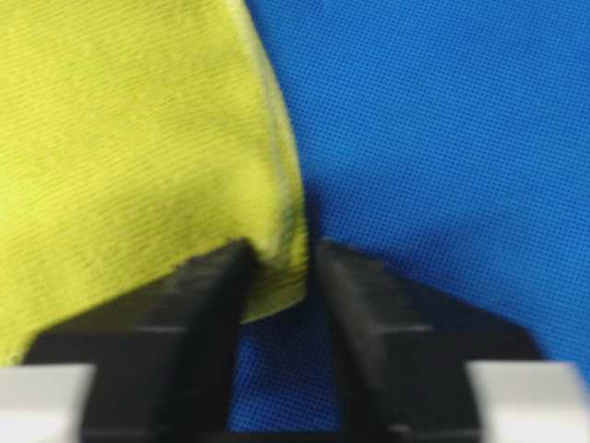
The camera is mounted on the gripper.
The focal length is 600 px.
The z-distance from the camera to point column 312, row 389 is 17.7 centimeters.
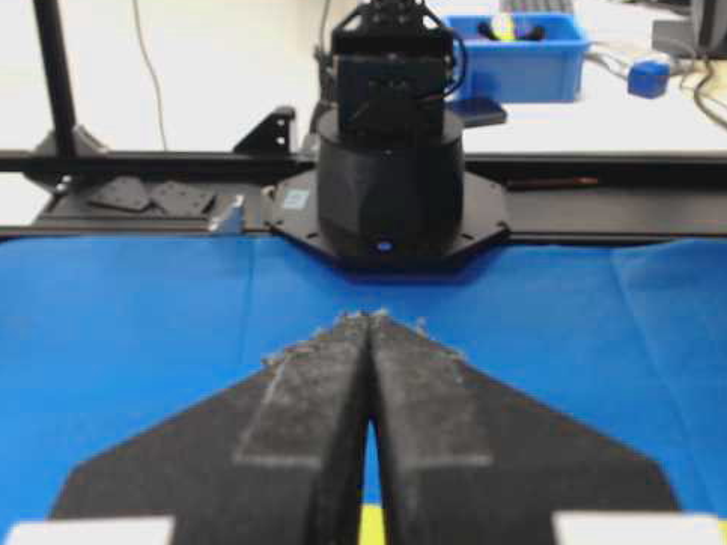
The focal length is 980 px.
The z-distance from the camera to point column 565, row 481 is 8.5 centimeters.
